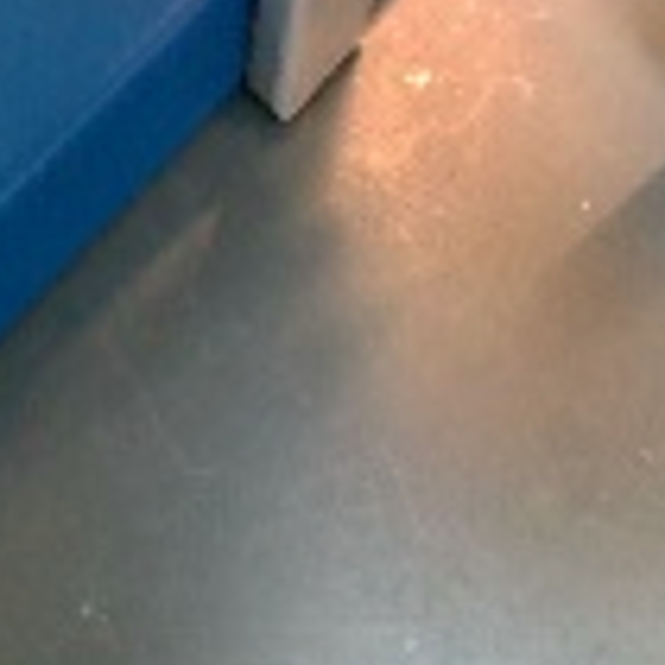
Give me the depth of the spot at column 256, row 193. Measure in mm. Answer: 134 millimetres
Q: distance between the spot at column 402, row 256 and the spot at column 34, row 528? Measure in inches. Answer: 2.1 inches
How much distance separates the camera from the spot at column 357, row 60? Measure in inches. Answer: 5.8 inches
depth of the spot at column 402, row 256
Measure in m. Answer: 0.135 metres
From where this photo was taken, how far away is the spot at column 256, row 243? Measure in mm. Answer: 132 millimetres
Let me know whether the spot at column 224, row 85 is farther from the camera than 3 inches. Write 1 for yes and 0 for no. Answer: 1
